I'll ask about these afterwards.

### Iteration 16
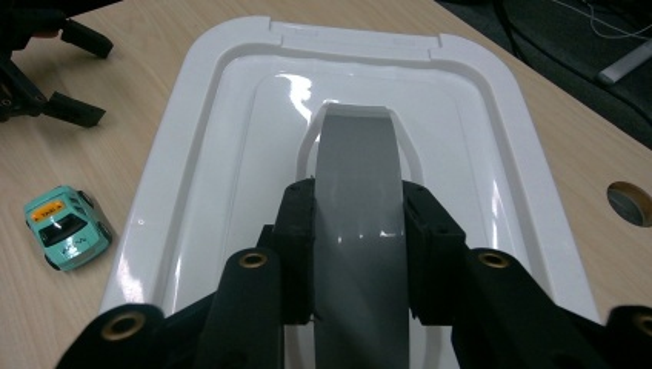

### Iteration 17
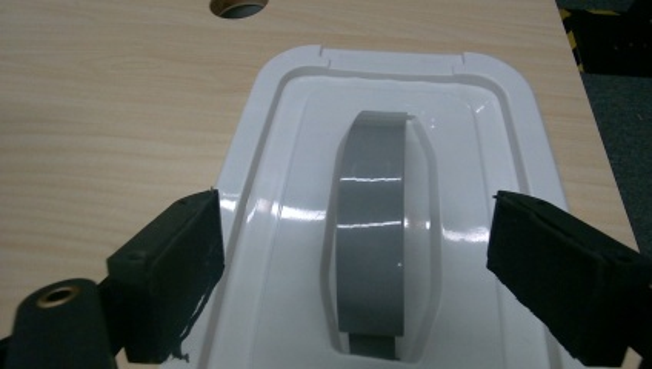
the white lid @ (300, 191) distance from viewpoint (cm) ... 17.1

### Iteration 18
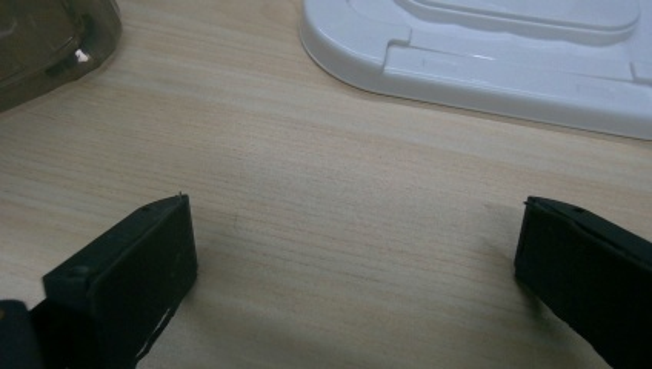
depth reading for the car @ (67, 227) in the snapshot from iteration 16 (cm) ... 23.7
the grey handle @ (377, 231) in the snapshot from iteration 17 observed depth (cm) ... 12.0

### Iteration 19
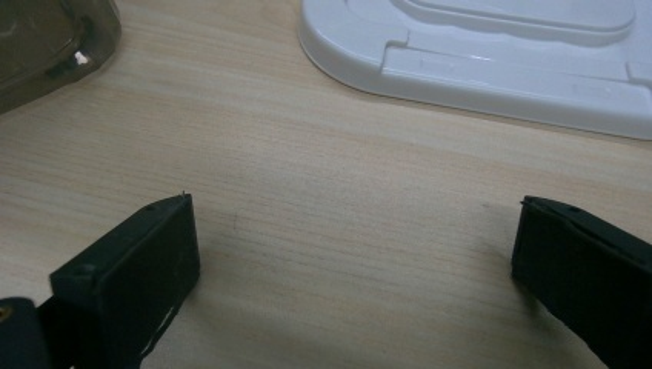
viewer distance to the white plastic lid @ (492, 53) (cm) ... 12.7
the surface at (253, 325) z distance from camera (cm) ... 9.0
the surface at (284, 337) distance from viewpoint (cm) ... 8.9

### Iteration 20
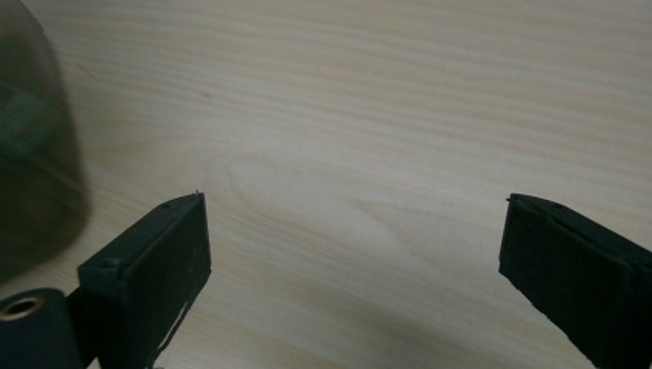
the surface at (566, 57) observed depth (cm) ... 19.0
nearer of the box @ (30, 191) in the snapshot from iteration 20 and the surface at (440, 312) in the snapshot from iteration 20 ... surface at (440, 312) in the snapshot from iteration 20
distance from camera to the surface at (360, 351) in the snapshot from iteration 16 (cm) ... 8.7
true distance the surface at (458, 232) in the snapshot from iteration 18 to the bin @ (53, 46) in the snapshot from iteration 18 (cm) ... 16.6
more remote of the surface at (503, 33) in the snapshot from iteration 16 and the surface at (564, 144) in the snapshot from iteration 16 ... surface at (503, 33) in the snapshot from iteration 16
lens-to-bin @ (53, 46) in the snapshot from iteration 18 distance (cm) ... 13.1
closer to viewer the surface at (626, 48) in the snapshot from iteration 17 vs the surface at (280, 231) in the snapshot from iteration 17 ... surface at (280, 231) in the snapshot from iteration 17
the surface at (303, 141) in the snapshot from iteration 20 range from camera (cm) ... 18.2
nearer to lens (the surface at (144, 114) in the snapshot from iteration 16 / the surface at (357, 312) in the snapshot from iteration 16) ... surface at (357, 312) in the snapshot from iteration 16
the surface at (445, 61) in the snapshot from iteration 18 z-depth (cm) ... 12.0
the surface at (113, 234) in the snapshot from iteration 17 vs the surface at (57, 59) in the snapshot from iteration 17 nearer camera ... surface at (113, 234) in the snapshot from iteration 17
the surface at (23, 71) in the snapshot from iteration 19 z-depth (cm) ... 12.6
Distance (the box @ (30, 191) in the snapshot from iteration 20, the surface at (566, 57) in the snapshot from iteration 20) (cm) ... 30.8
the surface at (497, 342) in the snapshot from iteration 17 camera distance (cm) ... 13.0
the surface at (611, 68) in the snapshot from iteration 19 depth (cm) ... 11.9
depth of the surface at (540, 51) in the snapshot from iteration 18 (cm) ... 12.7
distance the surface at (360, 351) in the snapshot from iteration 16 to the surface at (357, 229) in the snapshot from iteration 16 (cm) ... 3.2
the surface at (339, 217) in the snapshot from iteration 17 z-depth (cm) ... 12.3
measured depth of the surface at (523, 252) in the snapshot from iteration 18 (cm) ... 8.2
